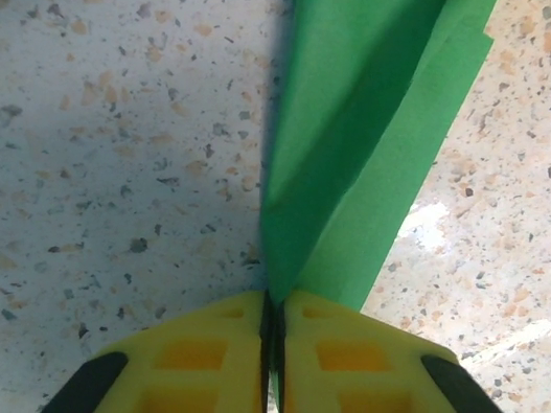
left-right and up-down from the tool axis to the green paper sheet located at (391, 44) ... 1.0 inches to the right, 2.2 inches up
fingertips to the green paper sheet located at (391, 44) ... 2.6 inches
